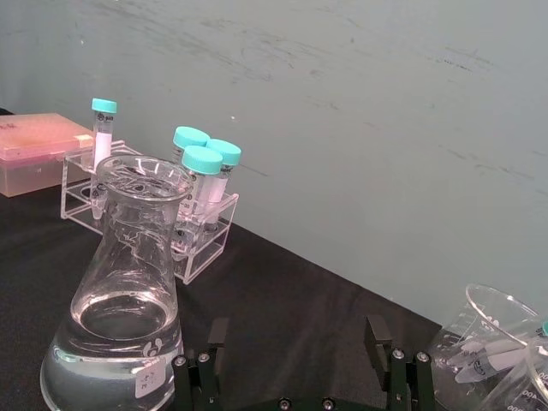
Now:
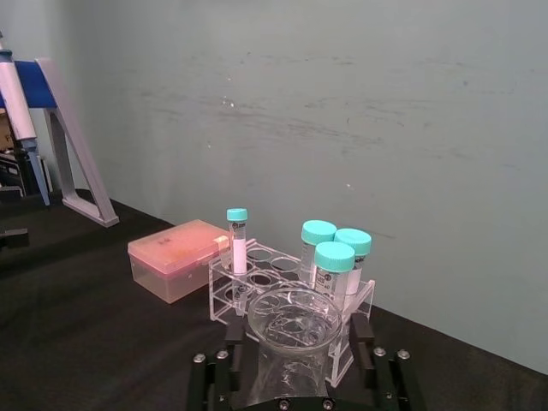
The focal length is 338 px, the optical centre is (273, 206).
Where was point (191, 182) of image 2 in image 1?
[54, 81]
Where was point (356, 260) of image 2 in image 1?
[223, 169]
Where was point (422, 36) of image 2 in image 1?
out of view
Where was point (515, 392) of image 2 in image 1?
[332, 294]
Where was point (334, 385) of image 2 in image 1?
[186, 283]
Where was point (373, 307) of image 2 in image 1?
[233, 225]
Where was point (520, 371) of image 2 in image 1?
[339, 281]
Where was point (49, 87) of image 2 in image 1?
out of view
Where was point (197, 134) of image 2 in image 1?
[67, 22]
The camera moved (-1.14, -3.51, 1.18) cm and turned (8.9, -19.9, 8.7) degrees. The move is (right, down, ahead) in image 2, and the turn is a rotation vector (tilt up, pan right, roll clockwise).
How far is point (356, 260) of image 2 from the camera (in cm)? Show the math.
Match in image 1: (223, 169)
Lens distortion: small
Corrected for the turn = (223, 169) rotated by (-8.9, 19.9, -8.7) degrees = (340, 221)
Shift in y = 221 - 260 = -39 px
Pixels from centre = 221 - 206 = 15 px
Depth = (focal length · move down - pixels from centre · move ahead) / shift = (338 · (-3.51) - 15 · 1.18) / (-39) = (-1186.38 - 17.7) / (-39) = -1204.08 / (-39) = 30.9 cm
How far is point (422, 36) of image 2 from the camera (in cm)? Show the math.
Match in image 1: out of view, so can't triangulate
Depth ≈ 54.8 cm
